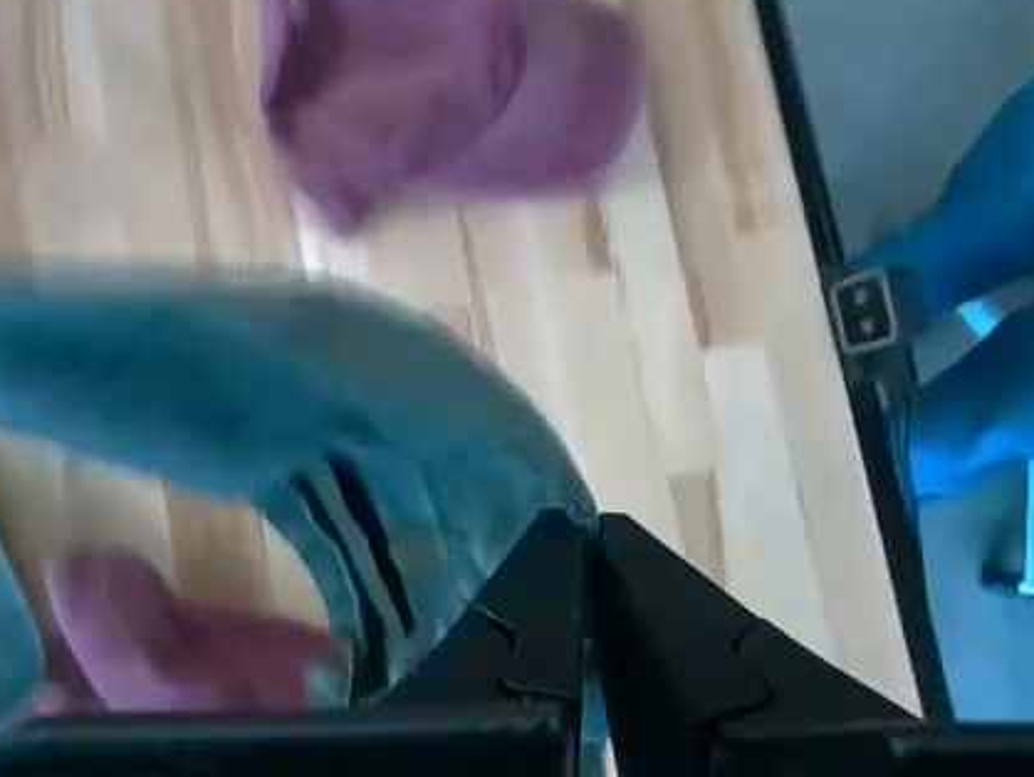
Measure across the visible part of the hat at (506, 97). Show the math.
Actual size ≈ 21.3 cm
Edge pixels: (263, 97), (641, 97)
Size in the image = 641 - 263 = 378 px
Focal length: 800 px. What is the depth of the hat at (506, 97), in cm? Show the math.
Depth = focal length · actual size / size in the image = 800 · 21.3 / 378 = 45.1 cm
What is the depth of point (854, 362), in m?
0.509
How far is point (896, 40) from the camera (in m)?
1.710
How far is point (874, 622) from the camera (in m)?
0.496
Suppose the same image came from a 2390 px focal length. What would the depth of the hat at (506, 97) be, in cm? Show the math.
Depth = focal length · actual size / size in the image = 2390 · 21.3 / 378 = 134.7 cm
